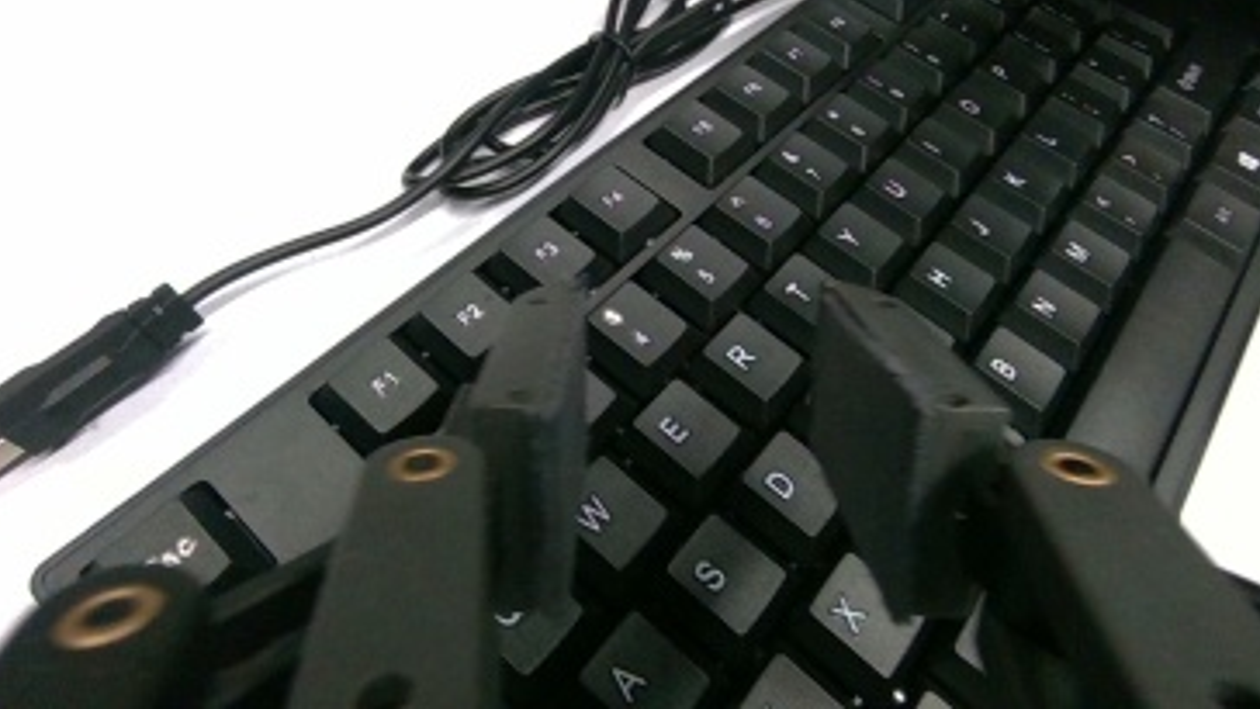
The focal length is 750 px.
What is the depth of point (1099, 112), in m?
0.185
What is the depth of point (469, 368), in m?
0.127
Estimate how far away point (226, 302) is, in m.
0.154
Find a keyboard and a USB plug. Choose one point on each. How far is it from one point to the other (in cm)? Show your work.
Keyboard: pixel (1005, 136), depth: about 18.1 cm
USB plug: pixel (57, 392), depth: about 13.0 cm
Gap in the image plane: about 19.8 cm
Depth gap = 18.1 - 13.0 = 5.1 cm
Total distance = sqrt(gap in the image plane^2 + depth gap^2) = sqrt(19.8^2 + 5.1^2) = 20.4 cm
